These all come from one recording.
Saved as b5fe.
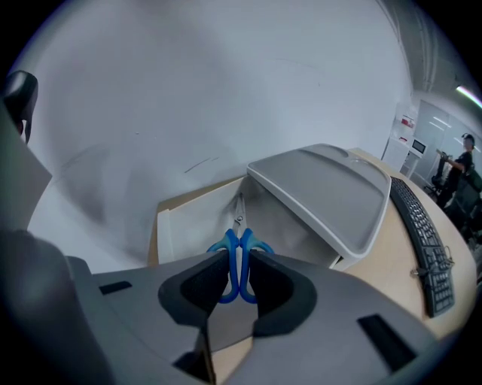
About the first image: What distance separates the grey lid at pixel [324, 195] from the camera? 4.5 inches.
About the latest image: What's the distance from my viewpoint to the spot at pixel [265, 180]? 5.8 inches.
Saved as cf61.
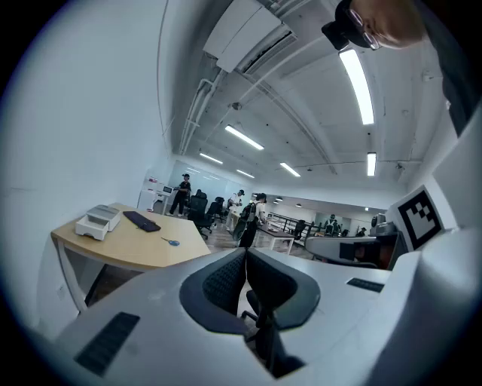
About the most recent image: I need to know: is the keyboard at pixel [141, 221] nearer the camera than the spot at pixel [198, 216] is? Yep.
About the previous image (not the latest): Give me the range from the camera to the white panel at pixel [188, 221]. 6.4 inches.
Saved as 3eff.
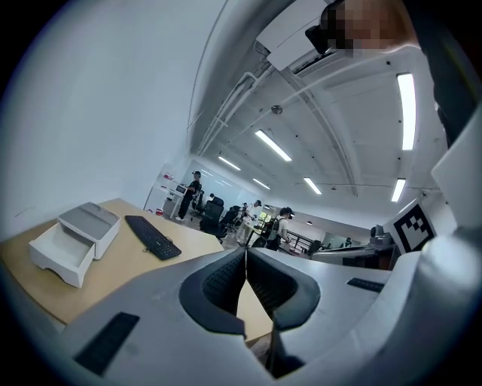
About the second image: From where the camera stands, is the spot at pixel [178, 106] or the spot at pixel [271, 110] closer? The spot at pixel [178, 106].
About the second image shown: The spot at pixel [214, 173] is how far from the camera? 213.0 inches.
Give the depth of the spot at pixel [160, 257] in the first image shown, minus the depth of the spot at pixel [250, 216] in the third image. -147.3 inches.
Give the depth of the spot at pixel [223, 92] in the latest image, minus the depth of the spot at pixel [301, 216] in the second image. -118.0 inches.
